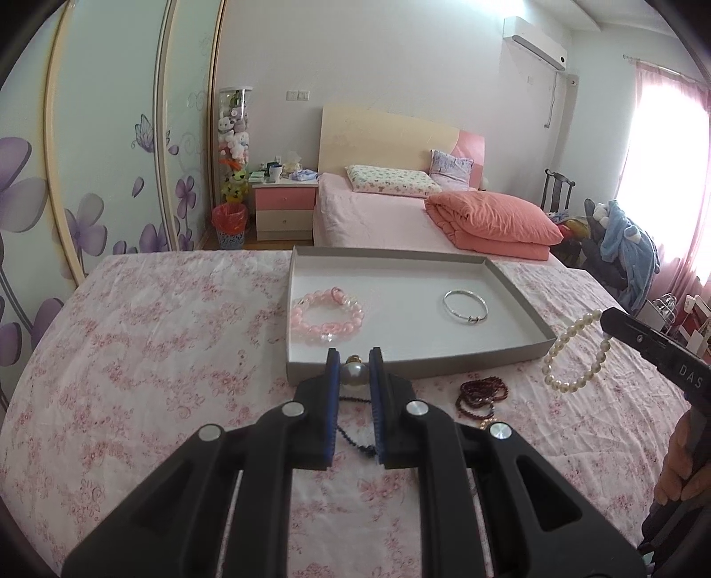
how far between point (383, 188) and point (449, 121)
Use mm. 1048 millimetres
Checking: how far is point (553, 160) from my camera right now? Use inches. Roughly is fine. 90 inches
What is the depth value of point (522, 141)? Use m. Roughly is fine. 2.13 metres
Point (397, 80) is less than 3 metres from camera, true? Yes
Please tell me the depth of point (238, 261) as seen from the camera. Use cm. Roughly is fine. 39 centimetres
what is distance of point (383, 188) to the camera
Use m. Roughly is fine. 1.73 metres
